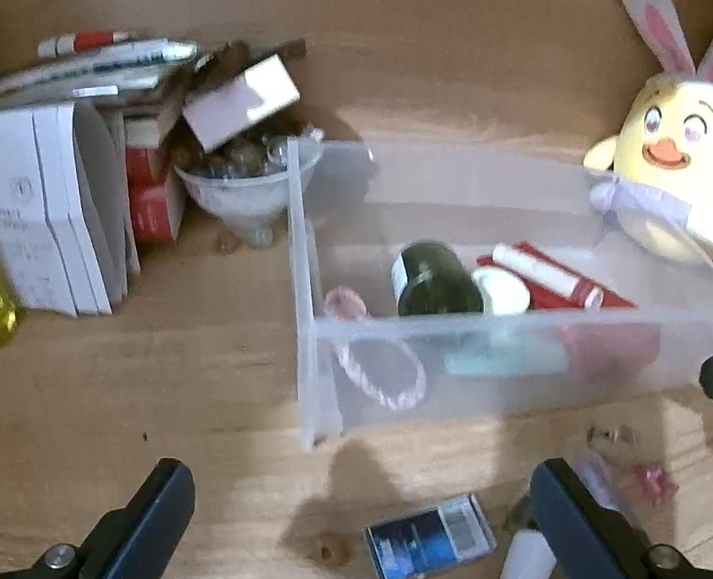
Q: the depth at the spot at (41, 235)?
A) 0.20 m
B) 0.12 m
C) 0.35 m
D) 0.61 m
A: A
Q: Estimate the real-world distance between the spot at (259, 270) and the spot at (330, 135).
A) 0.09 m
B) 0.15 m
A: B
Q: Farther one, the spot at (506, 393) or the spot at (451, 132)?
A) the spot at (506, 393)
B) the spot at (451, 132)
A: B
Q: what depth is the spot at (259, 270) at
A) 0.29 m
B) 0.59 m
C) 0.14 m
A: A
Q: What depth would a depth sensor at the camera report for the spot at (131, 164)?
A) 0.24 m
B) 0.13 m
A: A
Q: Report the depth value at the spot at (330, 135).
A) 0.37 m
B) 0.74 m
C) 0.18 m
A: A
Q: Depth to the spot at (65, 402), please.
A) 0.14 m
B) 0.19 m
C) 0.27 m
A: B
